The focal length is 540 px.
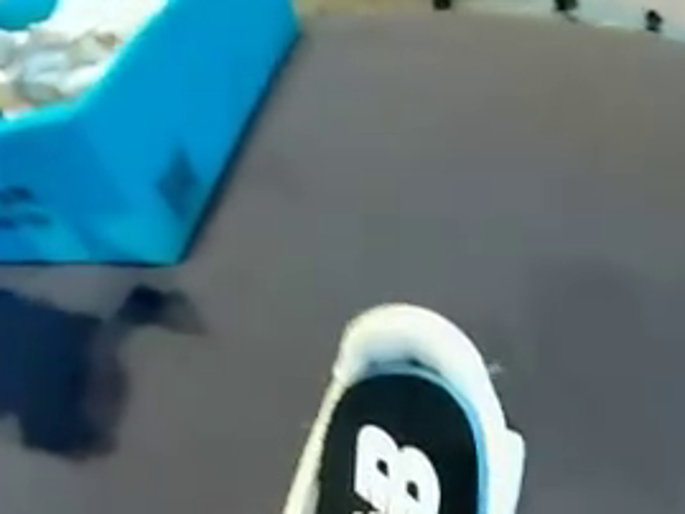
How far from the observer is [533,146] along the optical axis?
36.3 centimetres

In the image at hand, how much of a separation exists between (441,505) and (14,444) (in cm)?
29.4

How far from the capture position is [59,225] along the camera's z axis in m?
0.34

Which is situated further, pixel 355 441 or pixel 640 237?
pixel 640 237

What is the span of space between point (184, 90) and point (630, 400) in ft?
1.07

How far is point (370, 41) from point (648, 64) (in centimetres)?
25.2

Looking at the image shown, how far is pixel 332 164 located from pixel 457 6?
202.0cm

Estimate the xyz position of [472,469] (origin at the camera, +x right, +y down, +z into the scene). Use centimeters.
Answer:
(3.9, 6.2, 14.7)

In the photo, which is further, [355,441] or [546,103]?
[546,103]

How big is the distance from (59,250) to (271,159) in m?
0.17

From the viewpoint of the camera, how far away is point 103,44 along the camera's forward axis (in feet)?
1.41

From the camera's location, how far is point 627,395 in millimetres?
247

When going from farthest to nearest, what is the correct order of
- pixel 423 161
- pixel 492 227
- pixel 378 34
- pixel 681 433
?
pixel 378 34
pixel 423 161
pixel 492 227
pixel 681 433

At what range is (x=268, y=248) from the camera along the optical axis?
1.133 ft

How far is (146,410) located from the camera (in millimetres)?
292

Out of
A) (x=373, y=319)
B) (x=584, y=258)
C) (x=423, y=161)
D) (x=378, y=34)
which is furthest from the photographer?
(x=378, y=34)

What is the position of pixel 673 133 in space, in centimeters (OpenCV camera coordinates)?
(25.2, -11.2, 35.7)

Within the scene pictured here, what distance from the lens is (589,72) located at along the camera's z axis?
410 mm

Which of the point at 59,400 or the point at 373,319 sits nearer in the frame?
the point at 373,319

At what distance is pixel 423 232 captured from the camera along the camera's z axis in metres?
0.33

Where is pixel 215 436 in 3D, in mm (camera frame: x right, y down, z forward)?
(-70, 95, 274)

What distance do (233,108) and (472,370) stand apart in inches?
12.47

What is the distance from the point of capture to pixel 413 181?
1.174 feet
